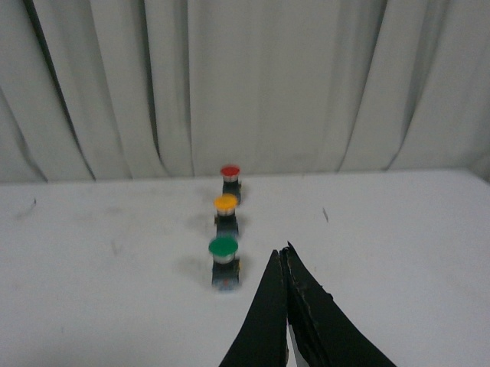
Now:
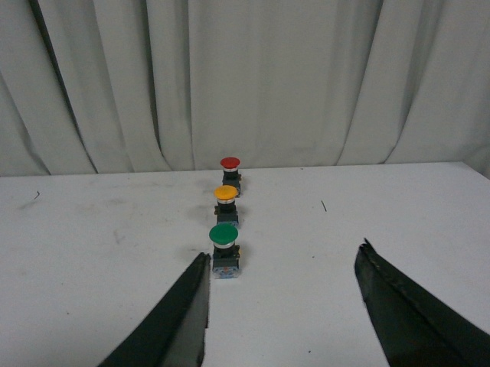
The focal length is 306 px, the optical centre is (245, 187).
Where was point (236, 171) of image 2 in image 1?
[236, 181]
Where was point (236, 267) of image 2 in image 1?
[236, 280]
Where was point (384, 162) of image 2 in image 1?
[387, 169]
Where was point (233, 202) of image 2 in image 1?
[233, 214]
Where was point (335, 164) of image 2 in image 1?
[337, 171]
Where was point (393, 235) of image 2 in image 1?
[397, 246]
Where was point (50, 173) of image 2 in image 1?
[47, 181]
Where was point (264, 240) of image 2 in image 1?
[265, 251]
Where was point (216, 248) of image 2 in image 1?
[216, 262]
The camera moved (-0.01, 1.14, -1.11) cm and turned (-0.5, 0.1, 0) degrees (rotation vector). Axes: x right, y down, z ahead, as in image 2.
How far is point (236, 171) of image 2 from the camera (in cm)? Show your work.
In image 1: (236, 181)
Lens distortion: small
Without the rotation = (236, 181) rotated by (0.5, -0.1, 0) degrees = (235, 178)
Disparity in y = 178 − 171 = 7 px, too small to triangulate
Depth ≈ 58.5 cm
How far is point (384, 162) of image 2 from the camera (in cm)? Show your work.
In image 1: (387, 169)
Lens distortion: small
Without the rotation = (387, 169) rotated by (0.5, -0.1, 0) degrees = (386, 166)
Disparity in y = 166 − 162 = 4 px, too small to triangulate
Depth ≈ 71.1 cm
